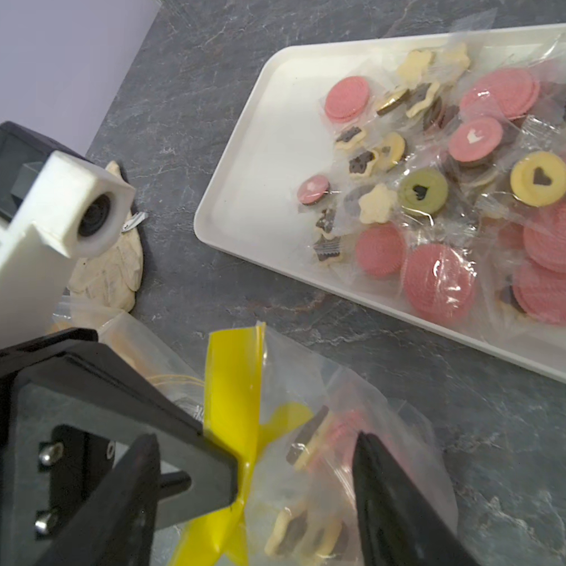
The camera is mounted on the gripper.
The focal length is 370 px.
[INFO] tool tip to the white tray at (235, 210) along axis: 31 centimetres
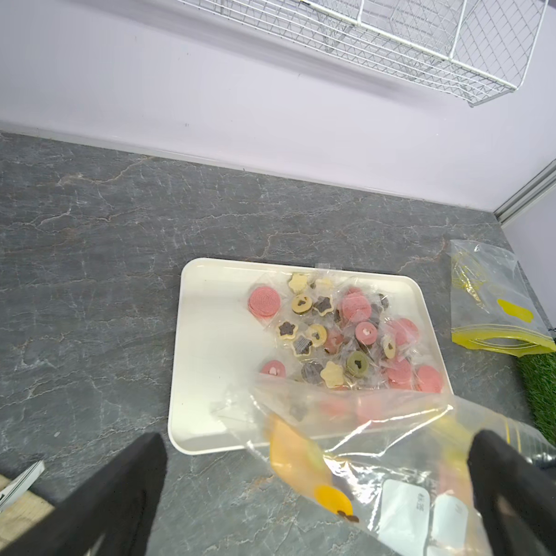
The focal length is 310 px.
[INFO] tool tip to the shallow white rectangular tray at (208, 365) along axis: 23 centimetres
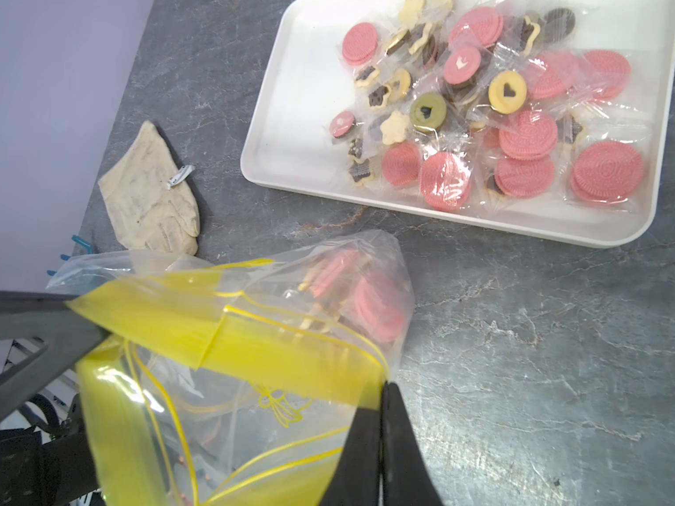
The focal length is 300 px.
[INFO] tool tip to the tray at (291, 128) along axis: 31 centimetres
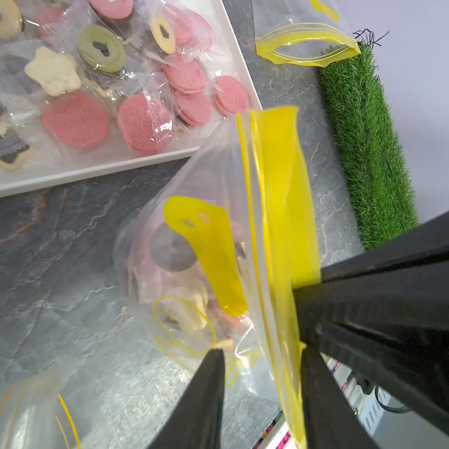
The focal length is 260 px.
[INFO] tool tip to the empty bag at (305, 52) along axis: 39 centimetres
